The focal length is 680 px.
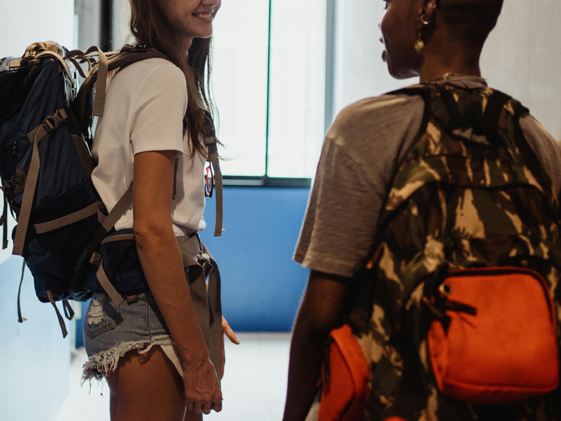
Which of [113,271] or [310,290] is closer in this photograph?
[310,290]

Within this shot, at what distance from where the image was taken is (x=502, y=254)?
88 centimetres

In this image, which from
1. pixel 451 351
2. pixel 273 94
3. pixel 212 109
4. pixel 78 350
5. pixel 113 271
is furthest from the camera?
pixel 273 94

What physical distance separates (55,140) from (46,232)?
0.17 m

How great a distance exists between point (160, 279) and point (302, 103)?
3.42m

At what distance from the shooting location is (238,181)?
14.2 ft

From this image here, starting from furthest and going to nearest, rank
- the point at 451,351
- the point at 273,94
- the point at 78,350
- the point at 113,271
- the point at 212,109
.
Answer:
the point at 273,94
the point at 78,350
the point at 212,109
the point at 113,271
the point at 451,351

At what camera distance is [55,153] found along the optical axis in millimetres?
1238

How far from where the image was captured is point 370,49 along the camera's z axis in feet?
9.77

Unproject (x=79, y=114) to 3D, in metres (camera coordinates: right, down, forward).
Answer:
(-0.39, -0.19, 1.29)

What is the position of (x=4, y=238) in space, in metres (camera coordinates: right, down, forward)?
(-0.61, 0.06, 1.48)

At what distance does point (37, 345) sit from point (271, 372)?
138cm

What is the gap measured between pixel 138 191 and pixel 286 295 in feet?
10.5

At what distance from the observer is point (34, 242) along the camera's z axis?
1.23 m

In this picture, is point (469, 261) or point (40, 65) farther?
point (40, 65)

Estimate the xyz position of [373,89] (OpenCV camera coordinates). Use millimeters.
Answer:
(391, -516, 2916)

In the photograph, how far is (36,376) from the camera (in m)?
2.59

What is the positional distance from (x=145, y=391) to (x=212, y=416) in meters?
1.99

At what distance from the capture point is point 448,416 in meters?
0.86

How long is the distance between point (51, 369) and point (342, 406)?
2.25m

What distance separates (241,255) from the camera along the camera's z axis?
166 inches

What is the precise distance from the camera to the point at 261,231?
4227mm

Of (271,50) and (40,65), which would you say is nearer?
(40,65)
